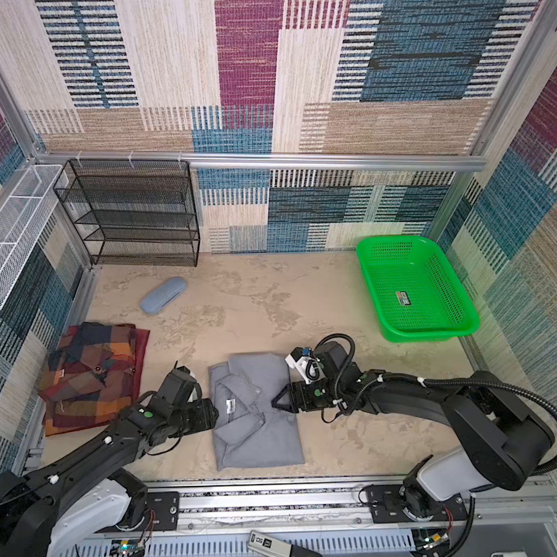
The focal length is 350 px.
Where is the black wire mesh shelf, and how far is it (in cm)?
(125, 212), 113.1 cm
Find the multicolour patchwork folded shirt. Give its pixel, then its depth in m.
(64, 364), 0.919 m
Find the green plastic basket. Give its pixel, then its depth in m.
(415, 294), 1.118 m
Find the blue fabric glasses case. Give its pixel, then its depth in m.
(172, 288), 1.113 m
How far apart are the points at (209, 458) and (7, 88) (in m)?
0.979
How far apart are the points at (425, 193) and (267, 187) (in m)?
0.498
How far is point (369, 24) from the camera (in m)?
0.744
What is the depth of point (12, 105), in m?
0.837
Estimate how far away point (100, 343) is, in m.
0.933
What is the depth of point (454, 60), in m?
0.809
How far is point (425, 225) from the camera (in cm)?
119.5
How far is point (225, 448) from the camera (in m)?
0.803
